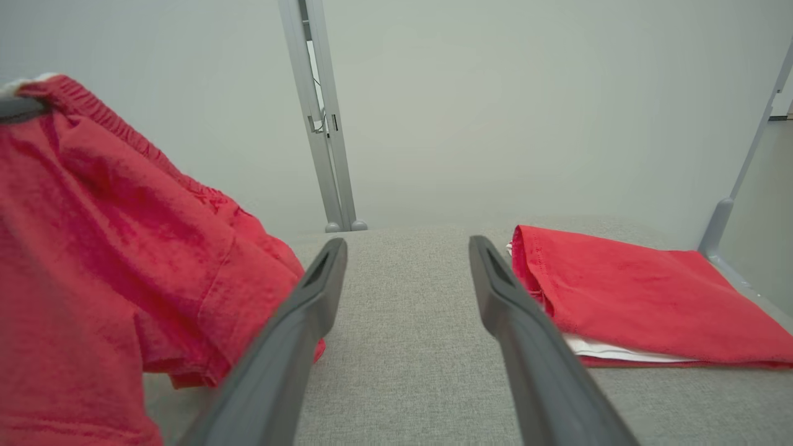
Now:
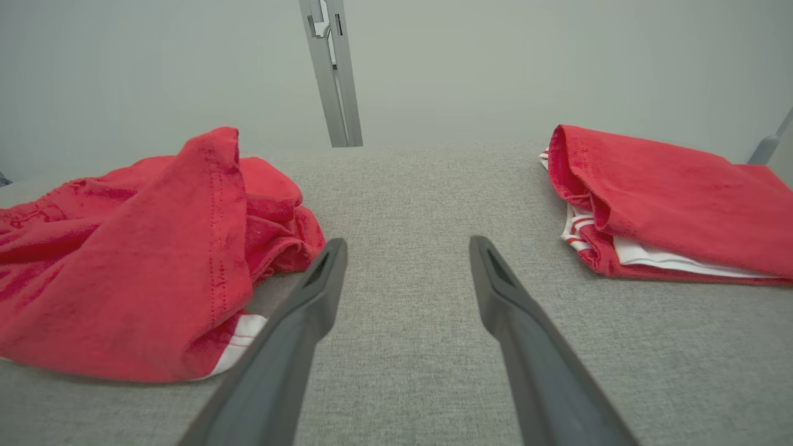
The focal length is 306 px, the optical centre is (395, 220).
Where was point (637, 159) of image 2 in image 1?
[582, 256]
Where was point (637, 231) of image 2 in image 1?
[577, 327]
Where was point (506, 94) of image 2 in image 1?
[483, 175]
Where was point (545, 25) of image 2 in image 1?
[511, 120]
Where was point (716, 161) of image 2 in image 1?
[648, 255]
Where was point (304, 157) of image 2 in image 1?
[304, 246]
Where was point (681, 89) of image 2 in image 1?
[636, 166]
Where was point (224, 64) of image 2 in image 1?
[233, 155]
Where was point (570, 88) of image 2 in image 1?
[539, 169]
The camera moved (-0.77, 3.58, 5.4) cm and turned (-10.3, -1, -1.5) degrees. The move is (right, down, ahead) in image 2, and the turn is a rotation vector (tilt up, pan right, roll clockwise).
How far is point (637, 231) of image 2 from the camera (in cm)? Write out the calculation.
Same point in image 1: (577, 327)
Lens distortion: small
Corrected for the turn = (577, 327) rotated by (10.3, 1, 1.5) degrees = (574, 274)
Parallax in x = 574 - 637 = -63 px
Pixels from centre = 574 - 395 = 179 px
Depth = (focal length · move right - pixels from centre · move ahead) / parallax = (306 · (-0.77) - 179 · 5.4) / (-63) = (-235.62 - 966.6) / (-63) = -1202.22 / (-63) = 19.1 cm
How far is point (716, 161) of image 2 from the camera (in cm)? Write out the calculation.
Same point in image 1: (648, 255)
Lens distortion: too large to triangulate
Depth by eye ≈ 23.5 cm
